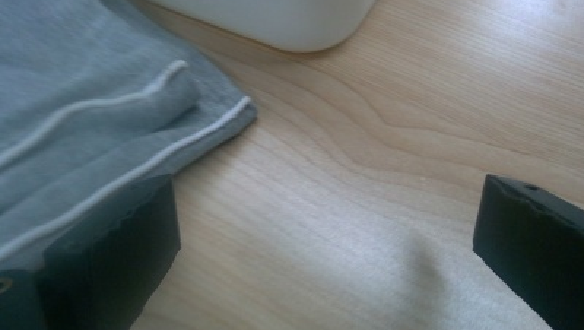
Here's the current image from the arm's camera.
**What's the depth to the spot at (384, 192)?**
12.8 centimetres

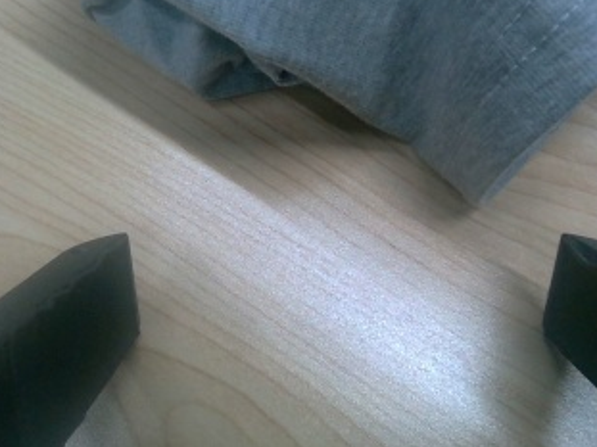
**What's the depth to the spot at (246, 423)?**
8.8 centimetres

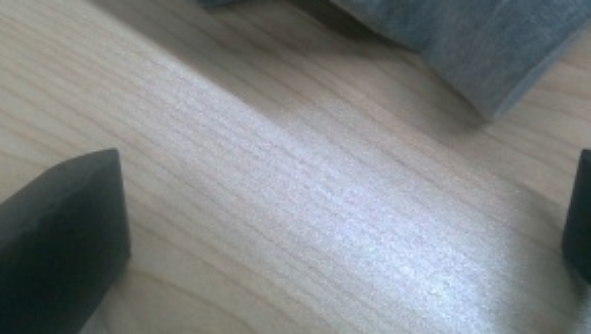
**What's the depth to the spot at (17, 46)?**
12.0 centimetres

